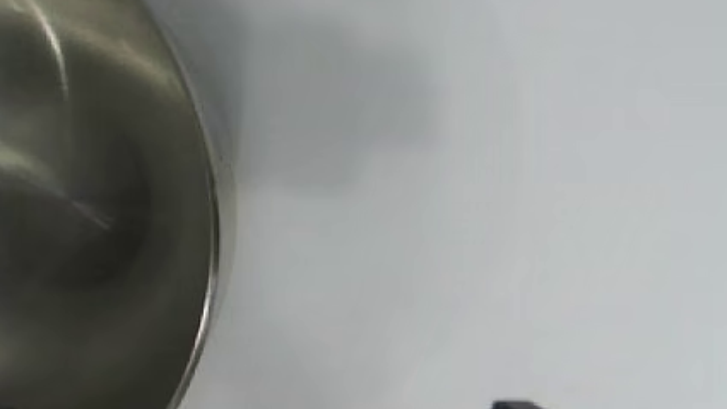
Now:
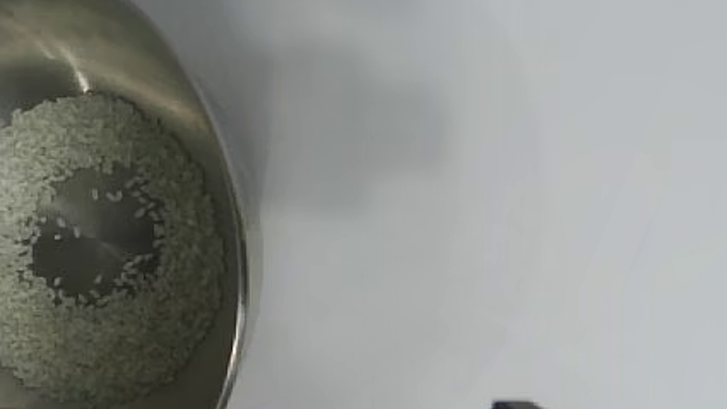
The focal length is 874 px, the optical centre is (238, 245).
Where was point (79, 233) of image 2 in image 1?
[50, 192]
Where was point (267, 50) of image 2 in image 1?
[243, 6]
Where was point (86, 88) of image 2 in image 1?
[55, 42]
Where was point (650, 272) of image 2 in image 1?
[621, 233]
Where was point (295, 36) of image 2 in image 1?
out of view
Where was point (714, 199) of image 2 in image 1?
[686, 160]
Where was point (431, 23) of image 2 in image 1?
out of view
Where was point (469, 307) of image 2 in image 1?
[442, 267]
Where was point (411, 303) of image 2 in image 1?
[384, 264]
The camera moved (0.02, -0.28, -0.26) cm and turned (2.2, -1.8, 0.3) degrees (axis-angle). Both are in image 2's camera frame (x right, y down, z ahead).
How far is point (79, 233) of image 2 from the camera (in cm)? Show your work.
Same point in image 1: (50, 192)
Lens distortion: small
Without the rotation = (50, 192) rotated by (-2.2, 1.8, -0.3) degrees = (79, 227)
Parallax in y = 227 - 233 = -6 px, too small to triangulate
Depth ≈ 37.8 cm
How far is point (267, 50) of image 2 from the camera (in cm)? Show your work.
Same point in image 1: (243, 6)
Lens distortion: small
Without the rotation = (243, 6) rotated by (-2.2, 1.8, -0.3) degrees = (269, 41)
Parallax in y = 41 - 50 = -9 px, too small to triangulate
Depth ≈ 35.1 cm
